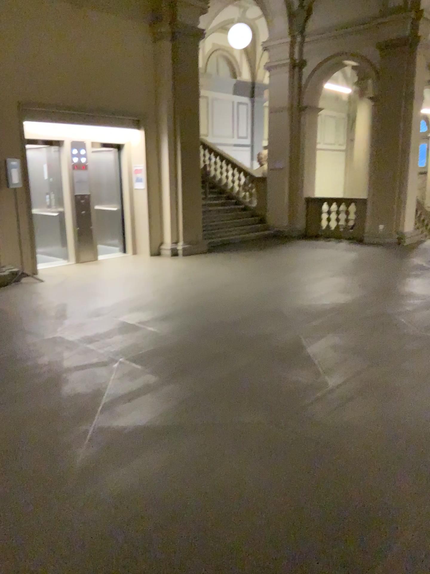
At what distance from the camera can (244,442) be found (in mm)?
2861

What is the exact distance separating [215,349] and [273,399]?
1.08m

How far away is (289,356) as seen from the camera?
4.17 meters

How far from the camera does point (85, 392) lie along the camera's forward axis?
11.5 feet

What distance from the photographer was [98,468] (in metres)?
2.59

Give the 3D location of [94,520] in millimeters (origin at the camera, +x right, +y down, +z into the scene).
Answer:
(-551, 1099, 2197)

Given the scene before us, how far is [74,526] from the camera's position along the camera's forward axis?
7.07 feet

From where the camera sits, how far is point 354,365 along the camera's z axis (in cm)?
396

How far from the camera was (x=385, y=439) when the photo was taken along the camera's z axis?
285 cm

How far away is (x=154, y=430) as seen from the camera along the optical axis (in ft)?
9.80

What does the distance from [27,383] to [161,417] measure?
1.21 metres

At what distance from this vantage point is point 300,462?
264 cm

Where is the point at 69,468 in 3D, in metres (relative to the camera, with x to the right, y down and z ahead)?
(-0.78, 1.02, 2.59)

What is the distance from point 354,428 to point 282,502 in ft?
2.86

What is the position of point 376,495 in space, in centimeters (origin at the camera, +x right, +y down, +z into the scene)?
(80, 105, 235)

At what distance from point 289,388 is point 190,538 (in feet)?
5.42
